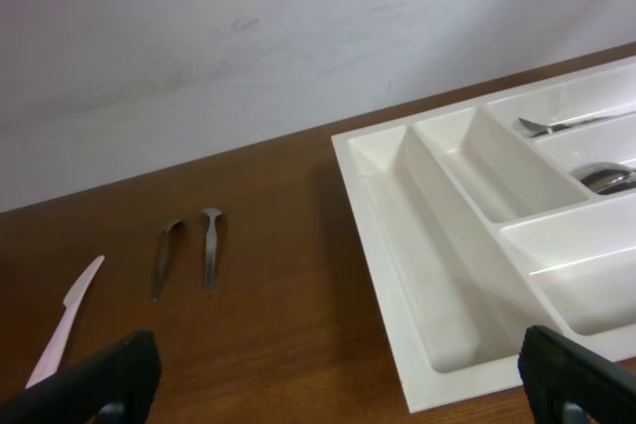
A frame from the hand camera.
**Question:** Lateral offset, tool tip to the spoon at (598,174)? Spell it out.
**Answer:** right: twenty-four centimetres

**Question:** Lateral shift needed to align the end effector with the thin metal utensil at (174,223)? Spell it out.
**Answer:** left: twenty centimetres

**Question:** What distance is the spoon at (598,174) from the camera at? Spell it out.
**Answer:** thirty-five centimetres

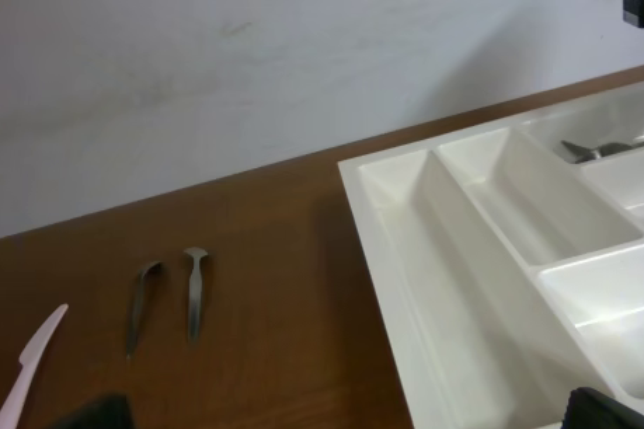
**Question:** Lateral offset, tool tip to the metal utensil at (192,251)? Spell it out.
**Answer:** left: seventeen centimetres

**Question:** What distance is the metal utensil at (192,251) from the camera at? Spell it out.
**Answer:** forty-eight centimetres

